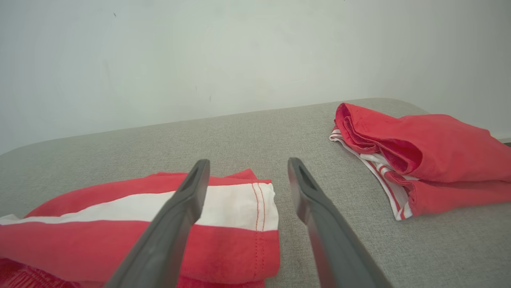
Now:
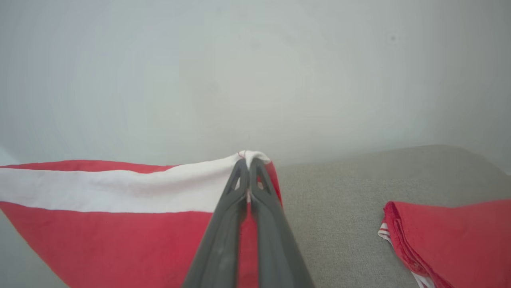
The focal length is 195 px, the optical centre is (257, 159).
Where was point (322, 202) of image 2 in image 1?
[278, 125]
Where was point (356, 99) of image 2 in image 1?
[311, 56]
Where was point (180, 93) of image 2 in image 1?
[133, 26]
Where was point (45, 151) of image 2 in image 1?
out of view
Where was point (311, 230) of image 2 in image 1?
[267, 141]
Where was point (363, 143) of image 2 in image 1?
[316, 103]
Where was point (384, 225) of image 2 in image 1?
[335, 130]
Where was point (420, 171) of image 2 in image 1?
hidden
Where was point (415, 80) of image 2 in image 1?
[361, 43]
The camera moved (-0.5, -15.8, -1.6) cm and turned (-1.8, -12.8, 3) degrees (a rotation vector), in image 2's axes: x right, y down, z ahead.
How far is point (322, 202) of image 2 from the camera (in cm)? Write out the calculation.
Match in image 1: (278, 125)
Lens distortion: small
Without the rotation = (278, 125) rotated by (1.8, 12.8, -3) degrees = (322, 114)
Disparity in y = 114 - 202 = -88 px
Pixels from centre = 114 - 159 = -45 px
Depth = (focal length · move down - pixels from centre · move ahead) / disparity = (195 · (-15.8) - (-45) · (-1.6)) / (-88) = (-3081 - 72) / (-88) = -3153 / (-88) = 35.8 cm
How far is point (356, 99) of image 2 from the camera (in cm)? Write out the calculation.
Match in image 1: (311, 56)
Lens distortion: small
Without the rotation = (311, 56) rotated by (1.8, 12.8, -3) degrees = (357, 34)
Disparity in y = 34 - 99 = -65 px
Pixels from centre = 34 - 159 = -125 px
Depth = (focal length · move down - pixels from centre · move ahead) / disparity = (195 · (-15.8) - (-125) · (-1.6)) / (-65) = (-3081 - 200) / (-65) = -3281 / (-65) = 50.5 cm
